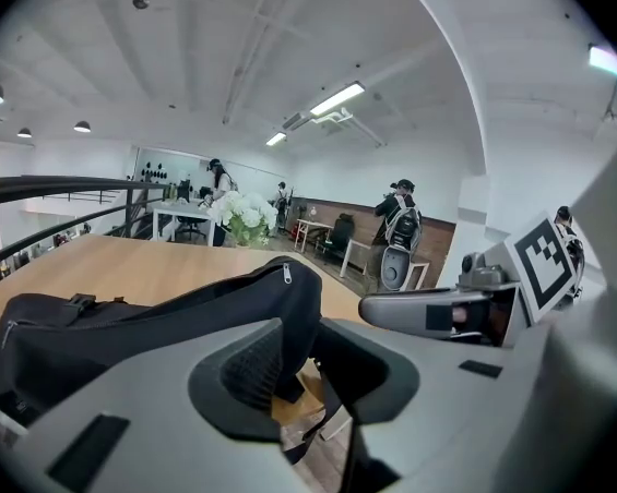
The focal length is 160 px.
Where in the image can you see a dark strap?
[331,395]

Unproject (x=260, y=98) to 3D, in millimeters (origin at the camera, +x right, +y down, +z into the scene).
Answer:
(-1063, -3434, 2897)

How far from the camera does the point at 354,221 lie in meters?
3.52

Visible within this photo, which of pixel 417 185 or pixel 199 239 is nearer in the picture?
pixel 417 185

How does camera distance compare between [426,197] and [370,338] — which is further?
[426,197]

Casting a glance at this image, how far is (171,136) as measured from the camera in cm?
350.1

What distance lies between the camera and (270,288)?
0.21m

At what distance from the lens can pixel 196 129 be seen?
3.78 metres

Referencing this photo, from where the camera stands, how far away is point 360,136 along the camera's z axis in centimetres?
282.9

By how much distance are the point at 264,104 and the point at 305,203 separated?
2851 mm

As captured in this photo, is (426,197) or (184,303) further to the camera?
(426,197)

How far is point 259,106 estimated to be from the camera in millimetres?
3206

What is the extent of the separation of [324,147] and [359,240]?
291.1cm

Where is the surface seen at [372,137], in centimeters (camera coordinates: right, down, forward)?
(128.2, -209.7, 274.4)

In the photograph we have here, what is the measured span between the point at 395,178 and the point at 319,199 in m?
2.13

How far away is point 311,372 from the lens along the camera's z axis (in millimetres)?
251

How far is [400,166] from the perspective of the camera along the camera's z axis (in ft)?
8.76

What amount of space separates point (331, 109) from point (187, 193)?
10.519 ft
